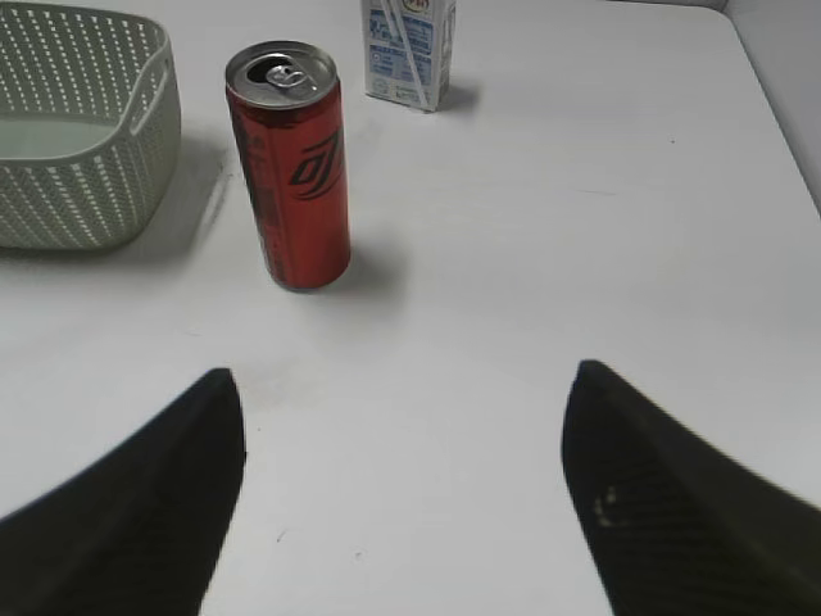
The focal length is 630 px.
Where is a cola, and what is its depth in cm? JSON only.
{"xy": [291, 166], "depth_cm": 30.5}
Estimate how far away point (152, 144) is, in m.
0.36
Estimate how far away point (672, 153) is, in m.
0.45
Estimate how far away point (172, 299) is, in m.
0.38
